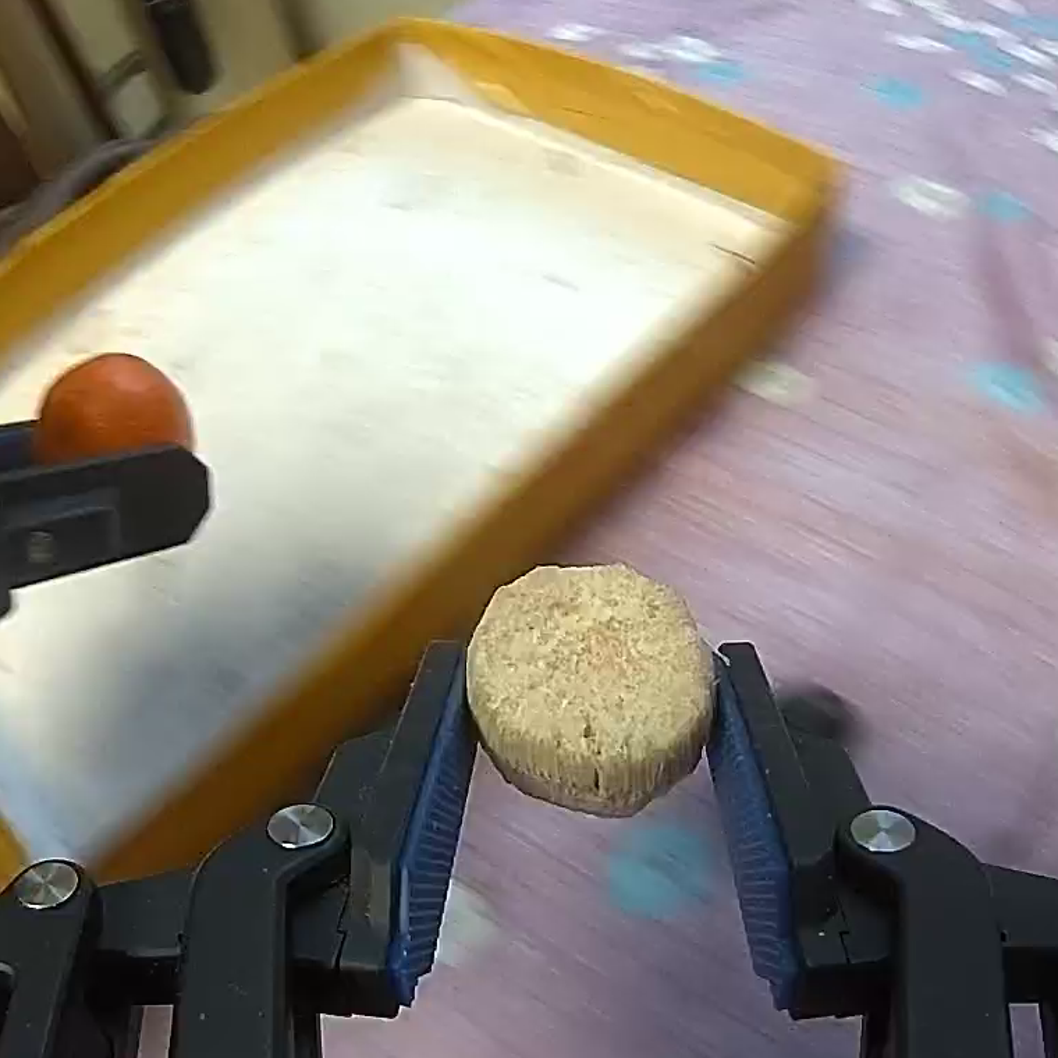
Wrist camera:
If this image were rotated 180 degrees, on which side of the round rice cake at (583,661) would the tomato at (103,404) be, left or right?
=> right
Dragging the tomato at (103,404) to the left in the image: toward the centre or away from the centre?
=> away from the centre
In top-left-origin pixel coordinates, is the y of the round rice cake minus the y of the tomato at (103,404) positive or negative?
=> positive
